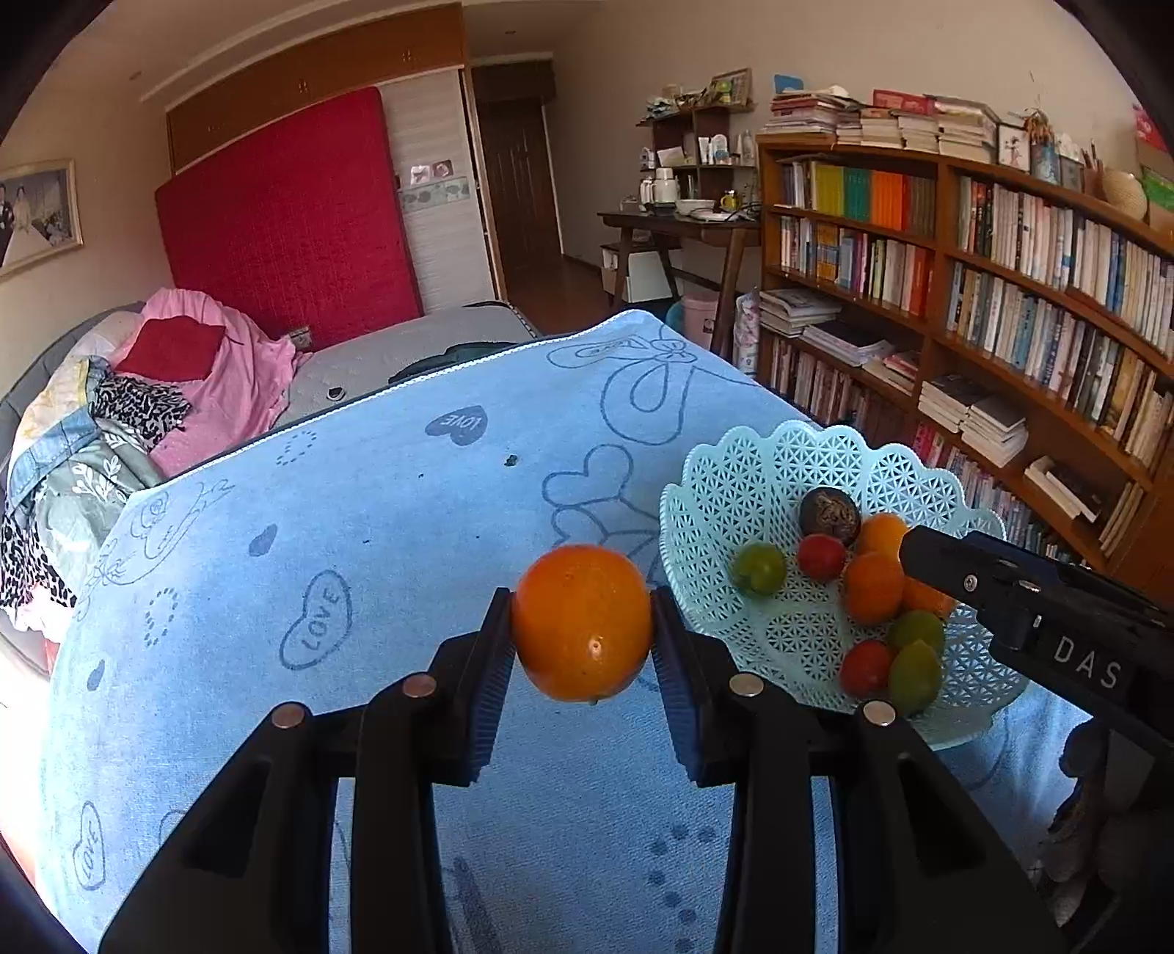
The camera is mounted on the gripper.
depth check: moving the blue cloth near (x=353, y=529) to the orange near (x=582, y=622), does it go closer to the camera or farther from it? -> Closer.
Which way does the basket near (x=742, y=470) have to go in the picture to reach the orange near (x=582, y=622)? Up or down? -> Down.
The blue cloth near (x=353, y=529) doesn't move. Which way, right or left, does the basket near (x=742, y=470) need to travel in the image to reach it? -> Left.
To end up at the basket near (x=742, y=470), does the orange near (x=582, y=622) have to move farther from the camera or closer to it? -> Farther.
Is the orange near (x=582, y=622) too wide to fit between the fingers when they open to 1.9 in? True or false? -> False.
